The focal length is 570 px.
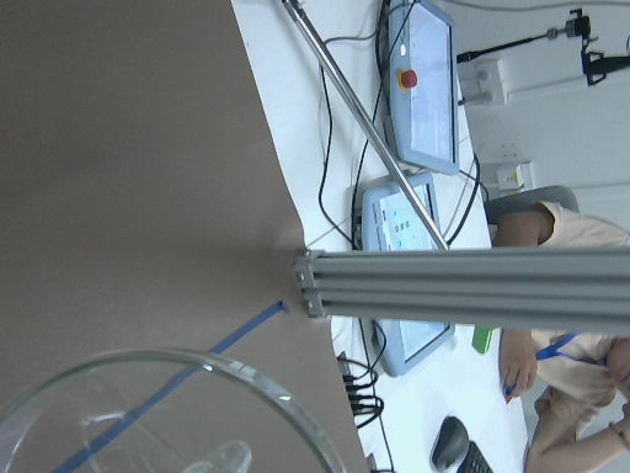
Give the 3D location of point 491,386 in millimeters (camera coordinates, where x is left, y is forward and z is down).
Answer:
(-371, 1196, 314)

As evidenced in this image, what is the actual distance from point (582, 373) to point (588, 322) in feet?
3.42

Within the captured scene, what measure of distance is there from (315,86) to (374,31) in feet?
0.64

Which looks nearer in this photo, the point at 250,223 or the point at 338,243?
the point at 250,223

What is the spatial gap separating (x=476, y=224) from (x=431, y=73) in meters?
0.35

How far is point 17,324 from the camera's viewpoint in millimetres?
380

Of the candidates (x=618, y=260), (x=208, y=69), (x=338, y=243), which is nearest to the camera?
(x=618, y=260)

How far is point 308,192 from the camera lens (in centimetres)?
78.3

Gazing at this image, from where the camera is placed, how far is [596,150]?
7.309ft

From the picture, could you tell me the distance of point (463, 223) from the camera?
1102 mm

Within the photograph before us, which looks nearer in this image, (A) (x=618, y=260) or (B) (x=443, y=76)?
(A) (x=618, y=260)

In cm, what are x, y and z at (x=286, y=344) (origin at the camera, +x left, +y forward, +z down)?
(2.9, 57.8, 10.9)

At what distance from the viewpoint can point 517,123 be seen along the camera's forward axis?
2382mm

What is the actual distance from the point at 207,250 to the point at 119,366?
0.906 ft

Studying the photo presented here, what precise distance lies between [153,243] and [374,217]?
450mm

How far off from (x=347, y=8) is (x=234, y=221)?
488mm

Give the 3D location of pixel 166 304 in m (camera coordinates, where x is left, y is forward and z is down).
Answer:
(0.122, 0.471, 0.056)

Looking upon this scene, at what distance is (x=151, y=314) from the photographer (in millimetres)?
460

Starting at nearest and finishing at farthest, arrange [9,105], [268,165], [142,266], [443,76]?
[9,105]
[142,266]
[268,165]
[443,76]

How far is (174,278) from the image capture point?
47.8 centimetres

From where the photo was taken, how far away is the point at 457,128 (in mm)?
1069

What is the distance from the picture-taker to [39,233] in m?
0.40

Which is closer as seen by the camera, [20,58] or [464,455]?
[20,58]
